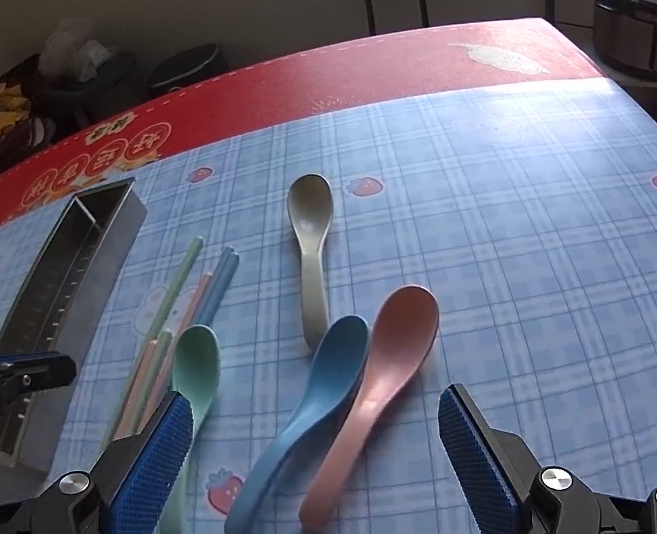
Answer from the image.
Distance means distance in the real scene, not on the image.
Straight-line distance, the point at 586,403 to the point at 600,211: 6.1 inches.
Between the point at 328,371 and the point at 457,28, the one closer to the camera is the point at 328,371.
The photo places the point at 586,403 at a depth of 7.7 inches.
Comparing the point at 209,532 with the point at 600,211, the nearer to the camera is the point at 209,532.
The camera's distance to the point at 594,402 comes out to 7.6 inches.
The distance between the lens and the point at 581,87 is 14.8 inches.
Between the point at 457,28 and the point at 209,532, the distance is 25.8 inches.
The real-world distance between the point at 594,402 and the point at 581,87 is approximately 14.1 inches.
